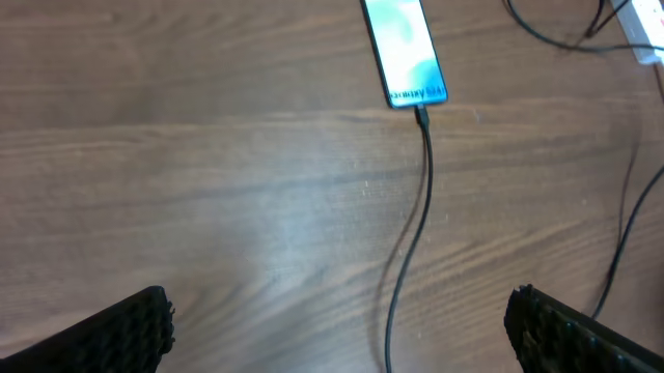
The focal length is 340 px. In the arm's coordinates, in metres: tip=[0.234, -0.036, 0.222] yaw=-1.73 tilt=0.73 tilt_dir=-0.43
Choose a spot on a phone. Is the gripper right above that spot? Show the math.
Phone: at (408, 51)
Spot straight below the gripper: (273, 280)
Offset right in the image ≈ 0.143 m
Offset up in the image ≈ 0.258 m
Image right, in the arm's axes = (cos(yaw), sin(yaw)) = (cos(-1.73), sin(-1.73)) = (-0.159, -0.987)
Image up, in the arm's axes = (-sin(yaw), cos(yaw)) = (0.987, -0.159)
Move = offset right · image right + offset up · image up = 0.143 · (-0.159, -0.987) + 0.258 · (0.987, -0.159) = (0.232, -0.182) m
Goal = tip + move = (0.234, -0.036) + (0.232, -0.182) = (0.466, -0.218) m
Distance to move = √(0.232² + (-0.182)²) = 0.295 m
Lined up (within 0.02 m)? 0.295 ≥ 0.02, so no
